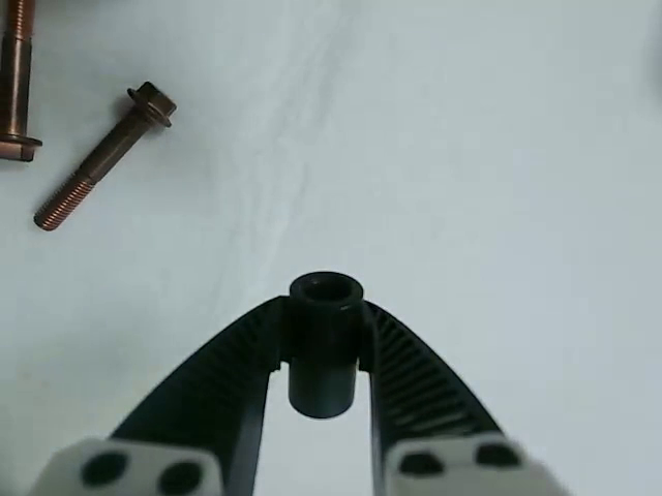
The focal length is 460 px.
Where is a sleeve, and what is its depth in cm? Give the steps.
Location: (323, 346)
Edge pixels: (326, 272), (326, 417)
Size in pixels = 417 − 272 = 145 px
Actual size ≈ 4.2 cm
Depth = focal length × actual size ÷ size in pixels = 460 × 4.2 ÷ 145 = 13.3 cm
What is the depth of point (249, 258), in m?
0.209
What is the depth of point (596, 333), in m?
0.258
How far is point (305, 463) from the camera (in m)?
0.232
